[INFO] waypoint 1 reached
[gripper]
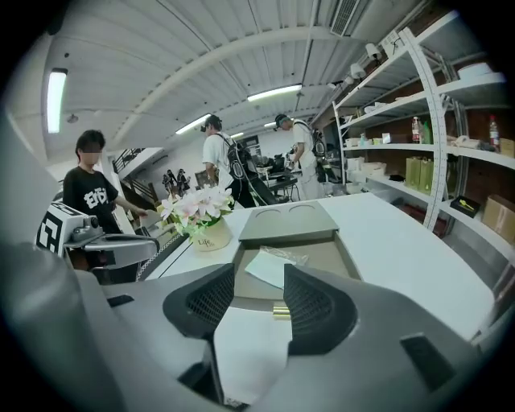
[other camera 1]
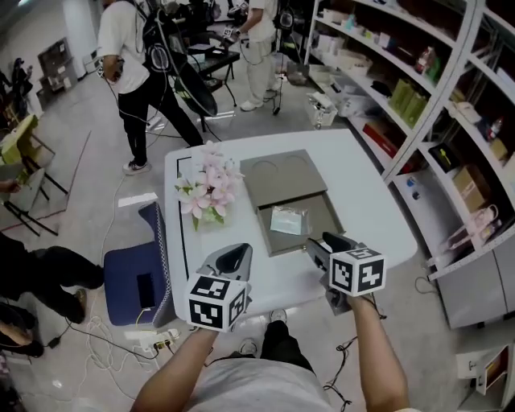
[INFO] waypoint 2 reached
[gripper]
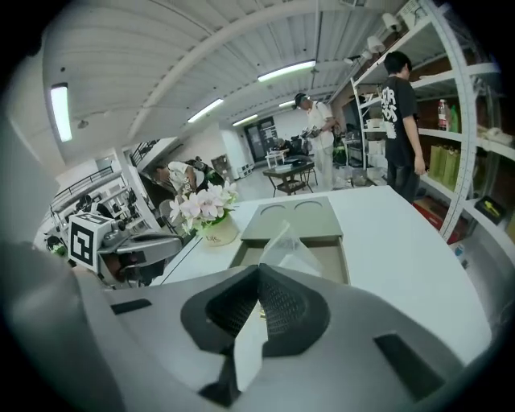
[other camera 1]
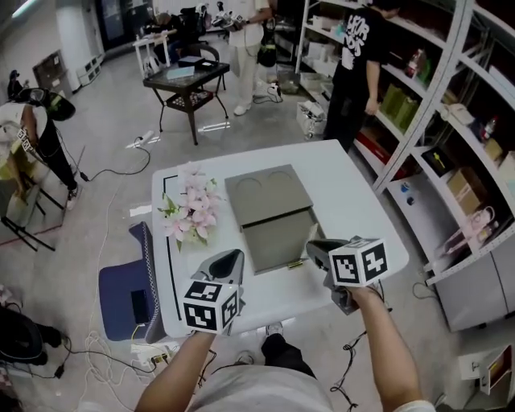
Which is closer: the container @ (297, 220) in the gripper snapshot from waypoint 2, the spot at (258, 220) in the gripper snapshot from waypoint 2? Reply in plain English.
The container @ (297, 220) in the gripper snapshot from waypoint 2, by the look of it.
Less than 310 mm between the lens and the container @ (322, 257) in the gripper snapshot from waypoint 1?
yep
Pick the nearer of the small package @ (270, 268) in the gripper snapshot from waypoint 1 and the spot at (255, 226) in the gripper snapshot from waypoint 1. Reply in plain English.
Looks like the small package @ (270, 268) in the gripper snapshot from waypoint 1.
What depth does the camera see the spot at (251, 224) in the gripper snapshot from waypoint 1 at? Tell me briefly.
Somewhere near 352 mm.
